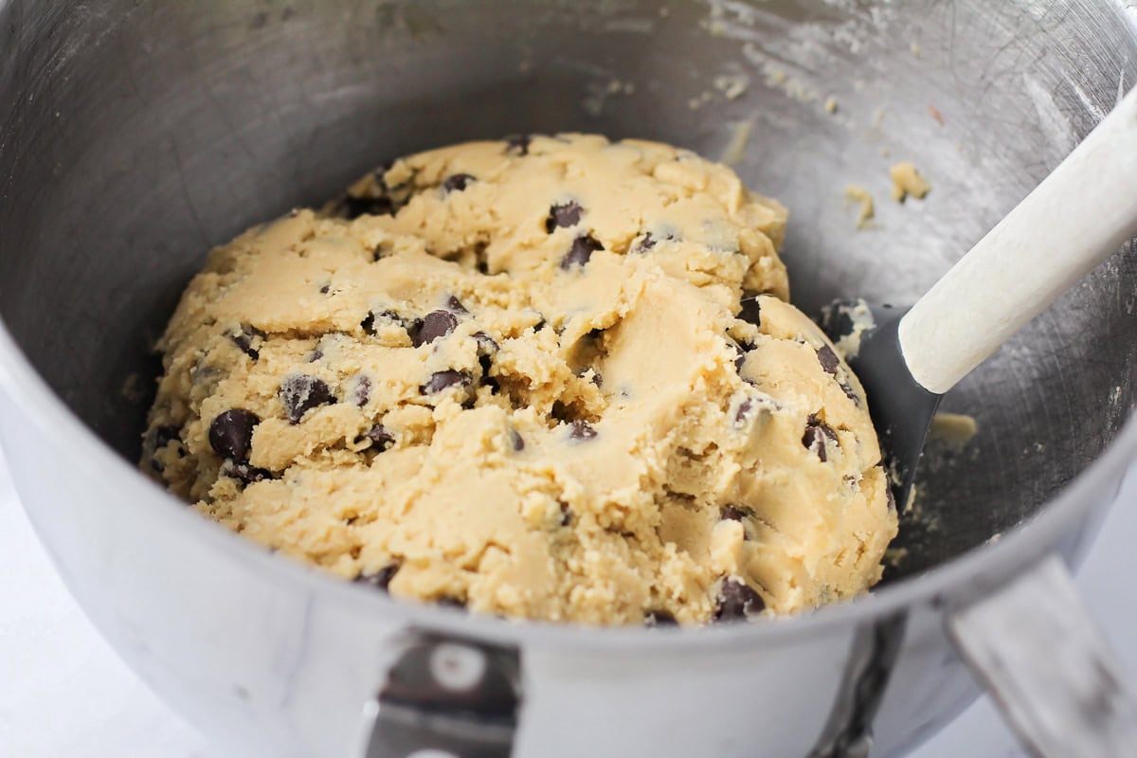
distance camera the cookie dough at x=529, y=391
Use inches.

13.7 in

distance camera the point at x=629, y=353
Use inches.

14.0 in

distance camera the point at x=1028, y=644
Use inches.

10.3 in

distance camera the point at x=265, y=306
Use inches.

14.2 in

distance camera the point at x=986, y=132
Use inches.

15.7 in

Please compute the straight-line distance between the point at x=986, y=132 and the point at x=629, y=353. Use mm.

114 mm

